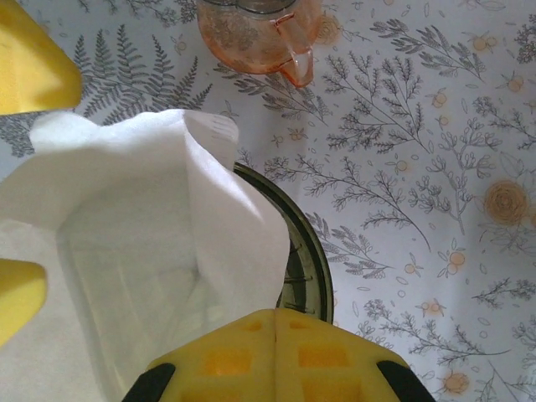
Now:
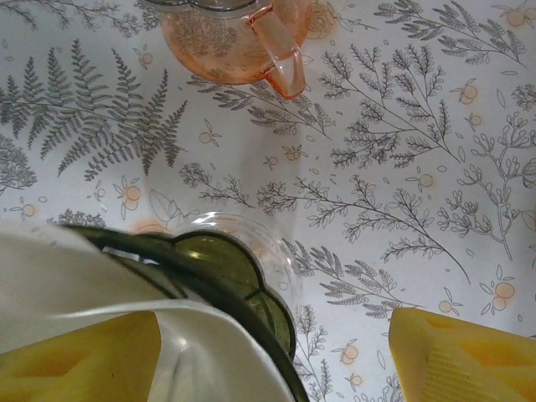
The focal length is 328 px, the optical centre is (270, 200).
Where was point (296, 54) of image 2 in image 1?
[309, 52]
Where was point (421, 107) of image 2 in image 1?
[402, 107]
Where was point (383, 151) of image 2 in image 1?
[369, 139]
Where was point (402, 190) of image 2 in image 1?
[382, 172]
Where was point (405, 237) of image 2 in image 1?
[382, 210]
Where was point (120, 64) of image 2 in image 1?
[158, 48]
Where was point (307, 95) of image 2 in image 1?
[311, 89]
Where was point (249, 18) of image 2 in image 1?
[276, 21]
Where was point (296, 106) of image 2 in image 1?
[302, 97]
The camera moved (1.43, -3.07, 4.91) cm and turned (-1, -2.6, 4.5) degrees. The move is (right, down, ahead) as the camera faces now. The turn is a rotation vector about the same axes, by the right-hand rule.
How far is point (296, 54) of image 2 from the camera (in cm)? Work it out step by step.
In image 1: (309, 52)
Lens distortion: small
With the camera's turn undone = (309, 52) rotated by (1, 2.6, -4.5) degrees = (312, 41)
Parallax in x = 312 − 296 = 16 px
Pixels from centre = 312 − 270 = 42 px
Depth = (focal length × move right − pixels from centre × move ahead) / parallax = (328 × 1.43 − 42 × 4.91) / 16 = (469.04 − 206.22) / 16 = 262.82 / 16 = 16.4 cm
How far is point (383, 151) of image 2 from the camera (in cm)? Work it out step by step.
In image 1: (369, 139)
Lens distortion: small
With the camera's turn undone = (369, 139) rotated by (1, 2.6, -4.5) degrees = (380, 124)
Parallax in y = 124 − 151 = -27 px
Pixels from centre = 124 − 200 = -76 px
Depth = (focal length × move down − pixels from centre × move ahead) / parallax = (328 × (-3.07) − (-76) × 4.91) / (-27) = (-1006.96 − (-373.16)) / (-27) = -633.8 / (-27) = 23.5 cm
